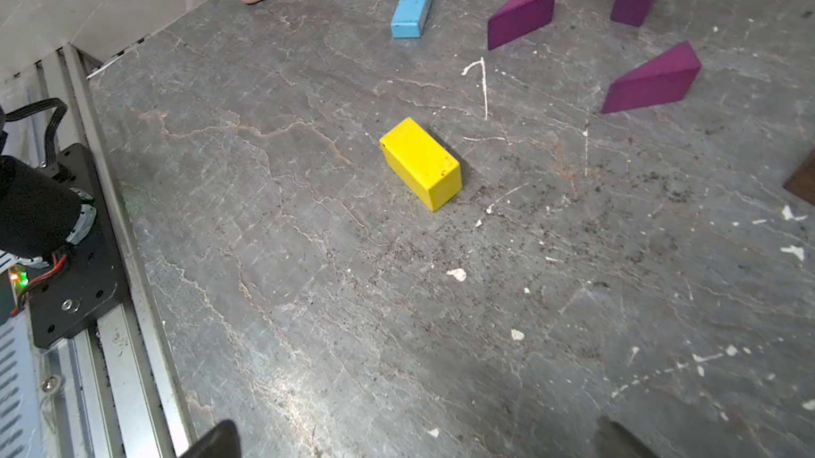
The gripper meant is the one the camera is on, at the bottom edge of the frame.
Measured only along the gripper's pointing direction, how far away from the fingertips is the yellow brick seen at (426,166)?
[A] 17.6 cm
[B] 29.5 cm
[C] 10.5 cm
A
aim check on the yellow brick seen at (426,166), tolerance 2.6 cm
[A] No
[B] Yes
B
